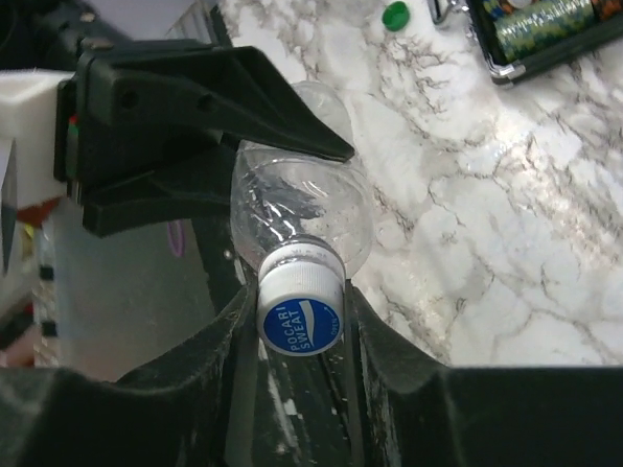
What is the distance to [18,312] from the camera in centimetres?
83.9

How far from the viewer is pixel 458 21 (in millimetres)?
424

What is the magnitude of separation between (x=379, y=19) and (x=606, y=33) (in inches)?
9.59

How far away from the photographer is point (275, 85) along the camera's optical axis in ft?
0.715

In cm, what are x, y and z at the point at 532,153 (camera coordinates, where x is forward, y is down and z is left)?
(35.4, -7.0, -19.3)

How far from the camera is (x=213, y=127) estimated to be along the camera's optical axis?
0.186 metres

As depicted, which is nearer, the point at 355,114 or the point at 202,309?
the point at 355,114

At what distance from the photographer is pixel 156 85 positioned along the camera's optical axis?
0.160 m

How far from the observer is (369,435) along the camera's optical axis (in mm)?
83

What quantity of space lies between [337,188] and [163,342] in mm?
475

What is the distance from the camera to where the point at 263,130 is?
0.192 meters

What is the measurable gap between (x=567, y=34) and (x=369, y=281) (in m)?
0.273

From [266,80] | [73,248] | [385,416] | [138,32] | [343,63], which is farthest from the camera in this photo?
[73,248]

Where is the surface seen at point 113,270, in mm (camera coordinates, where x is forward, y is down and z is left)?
(686, 61, 330)

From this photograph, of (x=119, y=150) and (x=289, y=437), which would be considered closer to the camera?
(x=119, y=150)

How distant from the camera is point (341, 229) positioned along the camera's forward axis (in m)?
0.177

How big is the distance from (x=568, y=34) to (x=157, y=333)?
0.585 meters
